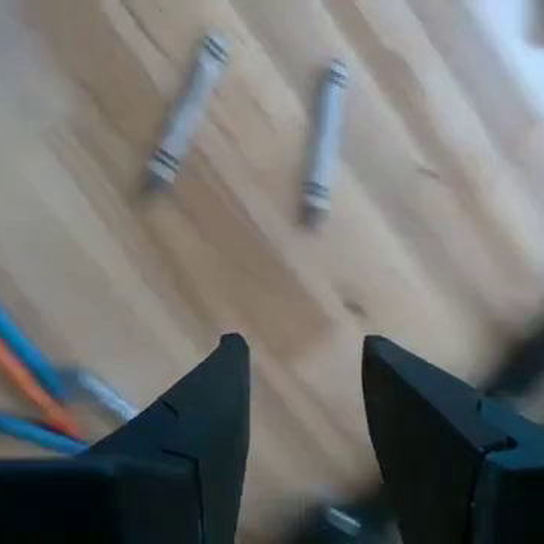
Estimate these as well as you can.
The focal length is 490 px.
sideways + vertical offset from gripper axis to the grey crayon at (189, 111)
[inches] The gripper should go 2.0 in to the left and 1.8 in up.
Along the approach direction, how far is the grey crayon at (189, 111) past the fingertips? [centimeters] 16.7 cm in the pointing direction.
